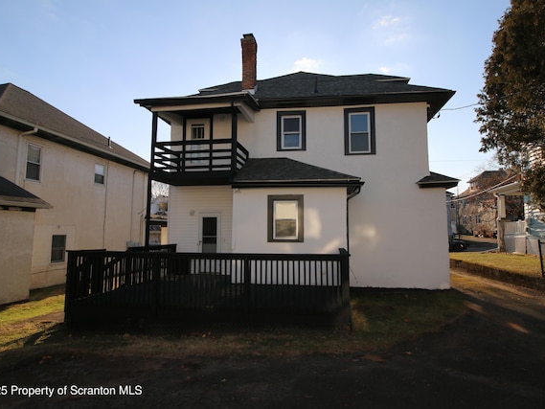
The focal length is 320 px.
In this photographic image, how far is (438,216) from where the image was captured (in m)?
10.7

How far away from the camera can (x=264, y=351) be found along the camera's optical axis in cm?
573

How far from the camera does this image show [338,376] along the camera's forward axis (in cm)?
466

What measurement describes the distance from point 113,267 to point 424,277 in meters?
9.52

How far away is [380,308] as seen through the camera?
8399 mm

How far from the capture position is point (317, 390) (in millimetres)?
4267

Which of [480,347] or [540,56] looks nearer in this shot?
[480,347]

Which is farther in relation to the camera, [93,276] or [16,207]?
[16,207]

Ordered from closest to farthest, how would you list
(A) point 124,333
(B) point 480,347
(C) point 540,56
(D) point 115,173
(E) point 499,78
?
(B) point 480,347 → (A) point 124,333 → (C) point 540,56 → (E) point 499,78 → (D) point 115,173

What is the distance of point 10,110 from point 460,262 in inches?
818

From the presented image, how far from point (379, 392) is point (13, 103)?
15.6 m

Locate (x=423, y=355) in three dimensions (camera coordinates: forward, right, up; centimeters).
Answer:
(547, 262, -261)

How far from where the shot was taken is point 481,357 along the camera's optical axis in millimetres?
5338

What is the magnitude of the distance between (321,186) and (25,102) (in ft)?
43.4

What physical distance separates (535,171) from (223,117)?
1096 centimetres

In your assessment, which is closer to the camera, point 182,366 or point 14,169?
point 182,366

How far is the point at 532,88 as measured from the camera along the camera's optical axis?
8953mm

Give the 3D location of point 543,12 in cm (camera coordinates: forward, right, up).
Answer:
(851, 735, 520)

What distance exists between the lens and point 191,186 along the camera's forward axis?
12111 millimetres

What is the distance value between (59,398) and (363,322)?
18.8 feet

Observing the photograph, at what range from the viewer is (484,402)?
3.86 meters

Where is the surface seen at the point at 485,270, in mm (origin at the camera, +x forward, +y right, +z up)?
(13794, 9317, -2887)

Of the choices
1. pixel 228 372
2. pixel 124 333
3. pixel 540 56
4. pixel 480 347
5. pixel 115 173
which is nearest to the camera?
pixel 228 372
